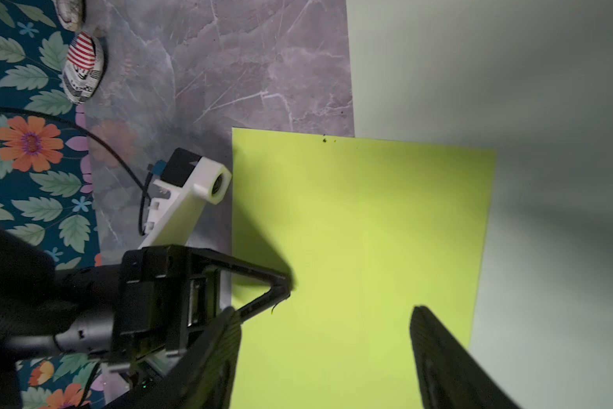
<question>How far to the side of the end effector does the paper at column 364, row 215 lie?
1) right 29mm 2) left 29mm</question>
<answer>1)</answer>
<question>How far does the hand need to go straight ahead to be even with the paper at column 364, row 215?
1) 40mm 2) 153mm 3) 79mm</question>
<answer>3)</answer>
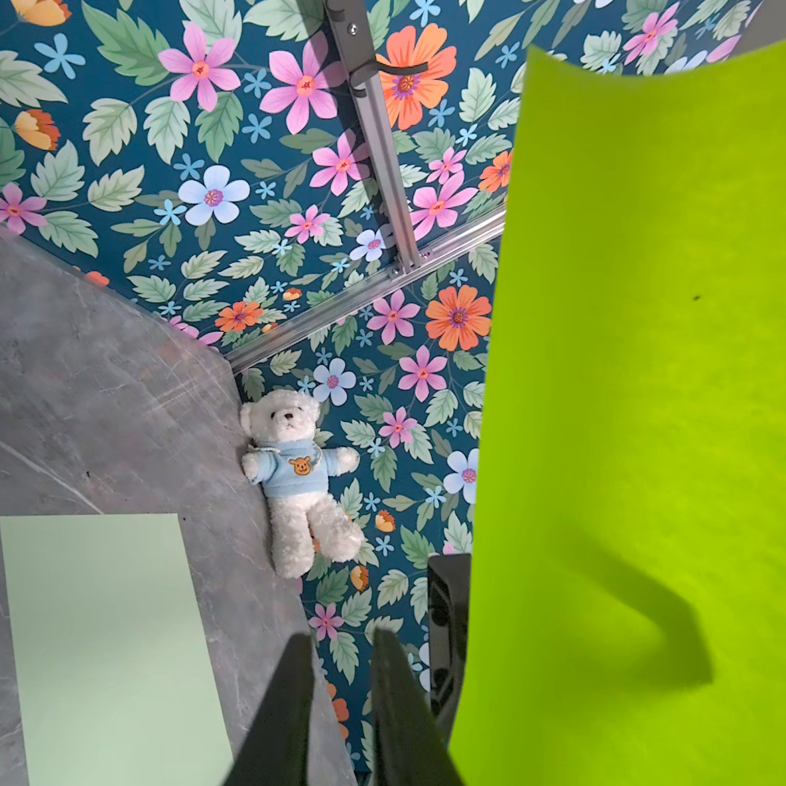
<question>How far to the side of the end effector does the pale green sheet at column 116, row 686 lie?
1) left 197mm 2) right 197mm</question>
<answer>1)</answer>
<question>How far does the hand need to go straight ahead to be even with the pale green sheet at column 116, row 686?
1) 171mm 2) 91mm</question>
<answer>1)</answer>
